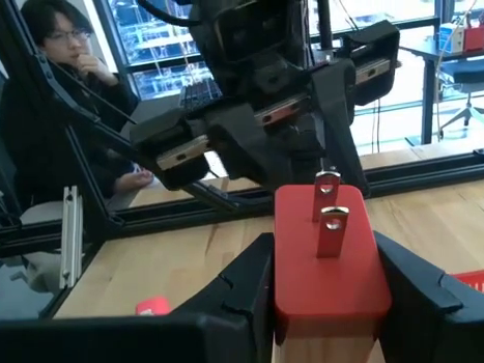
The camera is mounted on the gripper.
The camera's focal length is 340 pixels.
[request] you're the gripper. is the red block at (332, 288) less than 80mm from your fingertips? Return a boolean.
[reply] True
